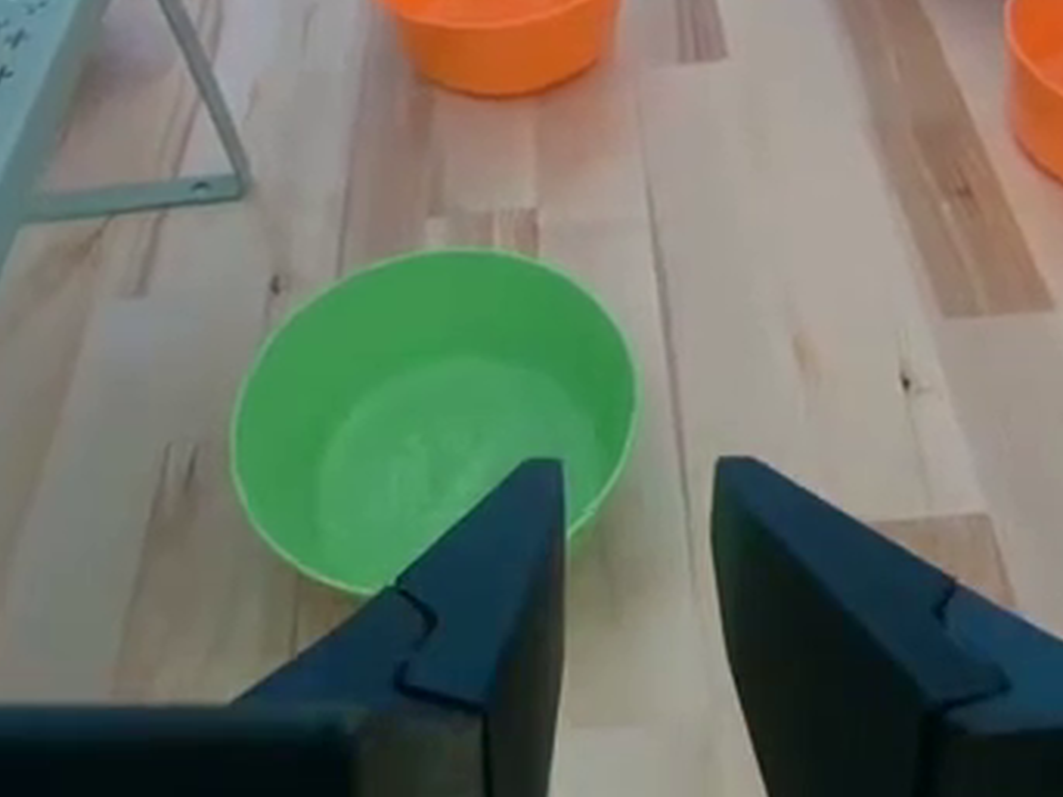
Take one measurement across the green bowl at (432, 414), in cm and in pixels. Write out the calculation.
True span ≈ 12.2 cm
Edge pixels: (229, 471), (627, 351)
Apparent span = √((627 − 229)² + (471 − 351)²) = 416 px
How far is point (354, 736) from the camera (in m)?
0.035
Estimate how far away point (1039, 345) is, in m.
0.335
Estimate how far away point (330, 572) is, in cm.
30.3
